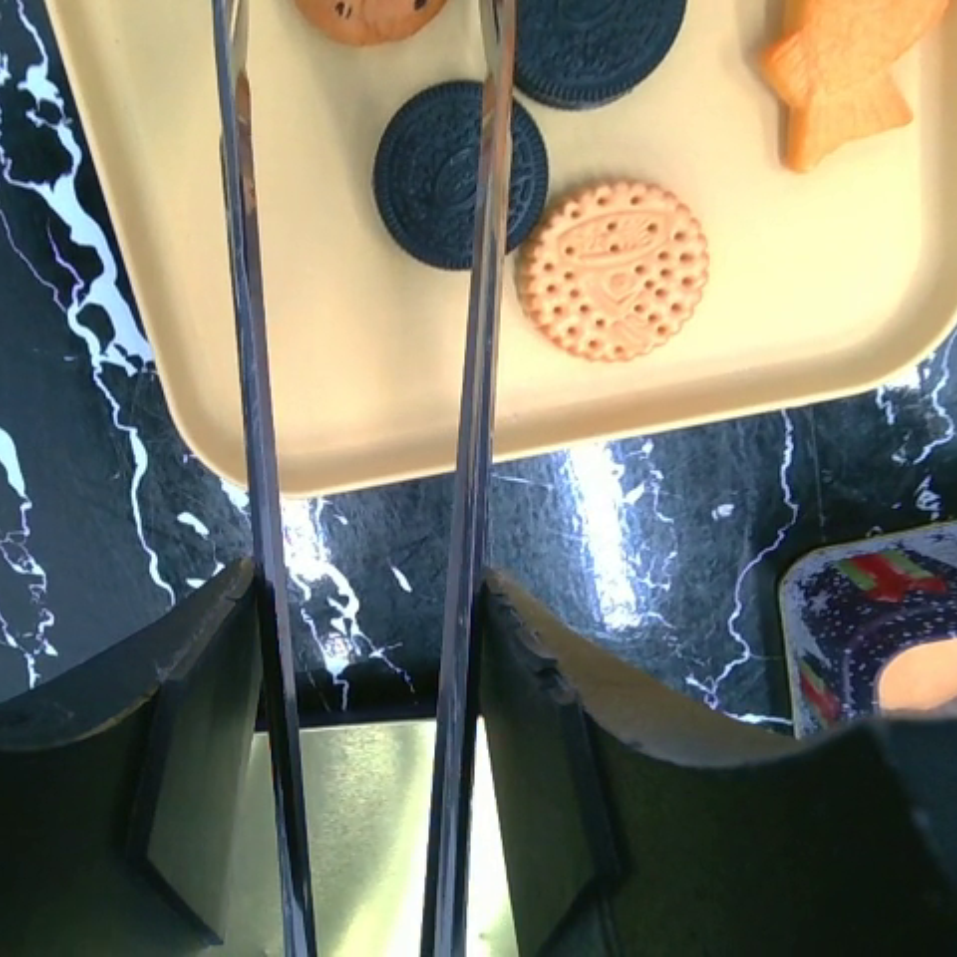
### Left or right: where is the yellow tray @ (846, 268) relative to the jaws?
right

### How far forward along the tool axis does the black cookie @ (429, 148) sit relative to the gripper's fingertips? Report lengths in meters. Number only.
0.110

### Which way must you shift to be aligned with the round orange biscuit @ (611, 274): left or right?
right

